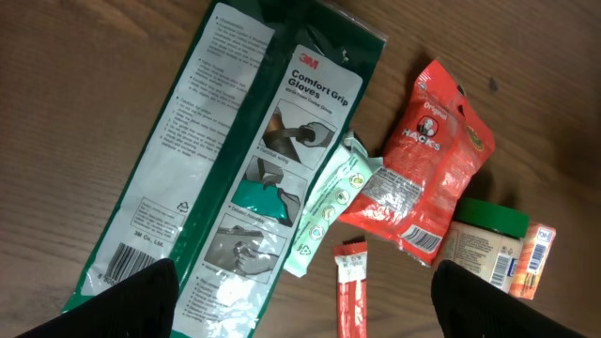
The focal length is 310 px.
> distance the spot at pixel 414,240 and the spot at pixel 423,201
Report lengths in inches. Answer in JSON.
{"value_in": 1.6}
> what is the distance from camera to the spot at pixel 423,201 minus the distance to the spot at pixel 142,65
Report lengths in inches. Answer in JSON.
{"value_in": 1.6}
> In terms of distance from the camera, by what margin does the spot at pixel 568,102 exceed the spot at pixel 331,32 in inches? Answer in JSON.
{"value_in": 4.5}
> Estimate the camera's range to the spot at pixel 414,240. Report lengths in inches. Answer in JSON.
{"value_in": 11.1}
> How far is the spot at pixel 213,112 from me, looking through this camera in inches? Answer in JSON.
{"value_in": 9.1}
> How far back from the lens is the spot at pixel 538,184 in inches? Answer in JSON.
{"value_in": 14.1}
